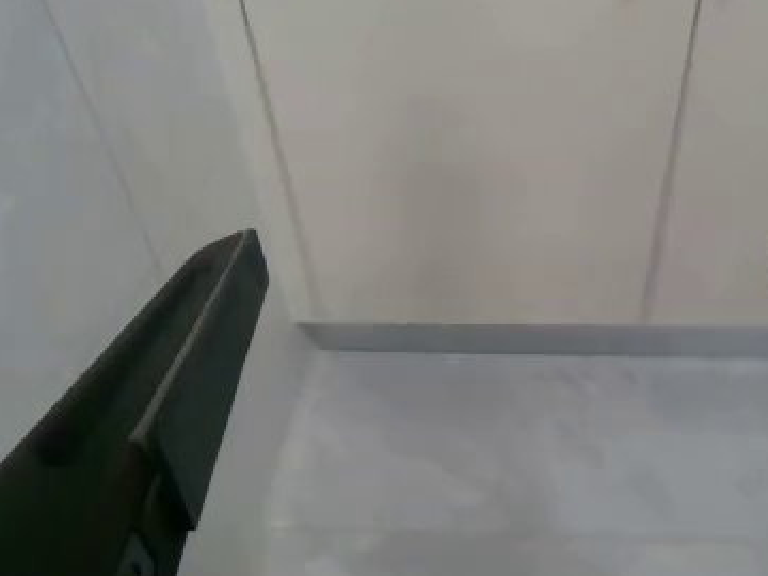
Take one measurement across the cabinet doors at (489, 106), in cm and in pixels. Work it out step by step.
Physical span ~ 34.0 cm
Edges: (265, 106), (677, 106)
Span in pixels = 677 - 265 = 412 px
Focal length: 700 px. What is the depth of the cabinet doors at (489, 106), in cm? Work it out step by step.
Distance from the camera = focal length * physical span / span in pixels = 700 * 34.0 / 412 = 57.8 cm
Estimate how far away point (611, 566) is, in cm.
72.4
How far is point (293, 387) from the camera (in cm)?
82.4
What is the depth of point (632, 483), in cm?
78.0
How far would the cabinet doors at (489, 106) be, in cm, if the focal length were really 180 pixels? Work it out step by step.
Distance from the camera = focal length * physical span / span in pixels = 180 * 34.0 / 412 = 14.9 cm
